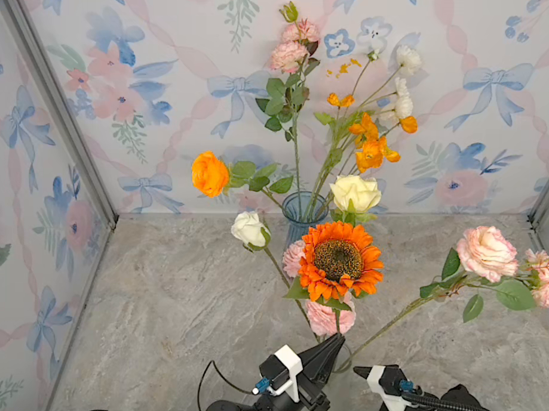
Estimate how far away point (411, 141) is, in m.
1.094
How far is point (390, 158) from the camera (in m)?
0.825
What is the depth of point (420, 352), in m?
0.979
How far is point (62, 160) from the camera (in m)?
1.051
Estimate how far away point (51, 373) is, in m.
0.987
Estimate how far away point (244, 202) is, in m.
1.233
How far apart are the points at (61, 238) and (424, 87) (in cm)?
89.1
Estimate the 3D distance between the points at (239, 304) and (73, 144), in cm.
54.1
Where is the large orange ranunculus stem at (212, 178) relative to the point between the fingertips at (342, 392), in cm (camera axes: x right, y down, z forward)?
-21.2, -35.5, -2.6
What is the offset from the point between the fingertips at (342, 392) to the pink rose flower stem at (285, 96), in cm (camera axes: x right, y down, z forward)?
-10.0, -55.0, 14.4
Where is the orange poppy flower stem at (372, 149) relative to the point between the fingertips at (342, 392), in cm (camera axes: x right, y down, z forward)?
6.5, -43.0, 8.8
